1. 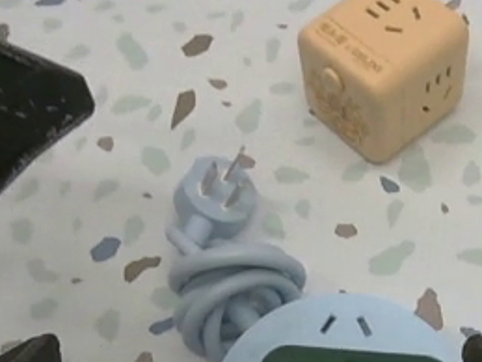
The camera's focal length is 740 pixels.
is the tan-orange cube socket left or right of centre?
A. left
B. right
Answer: B.
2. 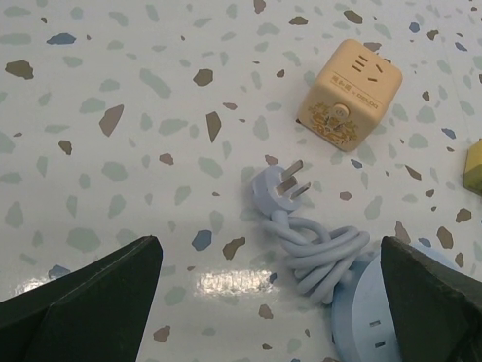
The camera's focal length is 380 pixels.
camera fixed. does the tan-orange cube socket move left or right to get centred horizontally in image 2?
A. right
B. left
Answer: B.
